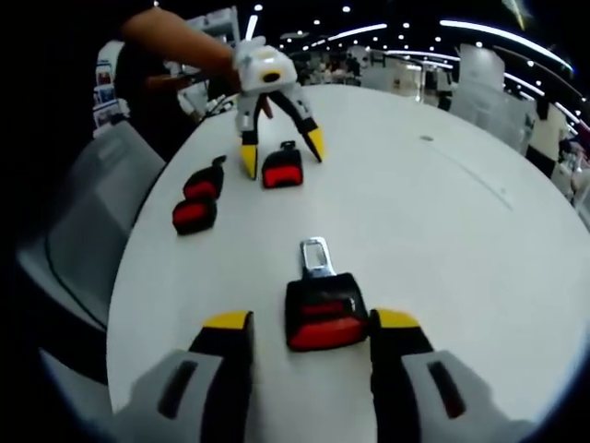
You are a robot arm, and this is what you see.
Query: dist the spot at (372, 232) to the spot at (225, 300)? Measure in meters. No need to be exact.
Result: roughly 0.15m
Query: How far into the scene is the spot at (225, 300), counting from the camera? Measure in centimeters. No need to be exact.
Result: roughly 14cm
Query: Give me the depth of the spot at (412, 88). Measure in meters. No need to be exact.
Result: roughly 3.80m
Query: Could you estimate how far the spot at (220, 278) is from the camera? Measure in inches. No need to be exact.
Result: roughly 6in
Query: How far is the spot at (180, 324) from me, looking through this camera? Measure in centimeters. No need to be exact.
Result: roughly 13cm
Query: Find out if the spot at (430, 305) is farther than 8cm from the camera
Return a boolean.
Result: true
